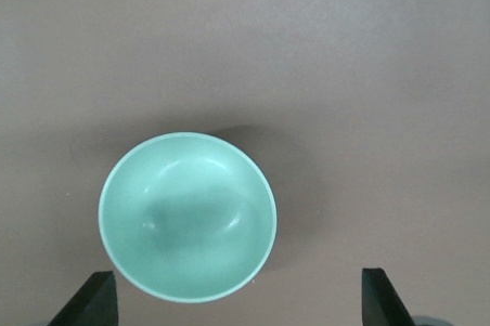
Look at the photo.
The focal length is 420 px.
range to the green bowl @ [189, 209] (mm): 361
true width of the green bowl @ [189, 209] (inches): 5
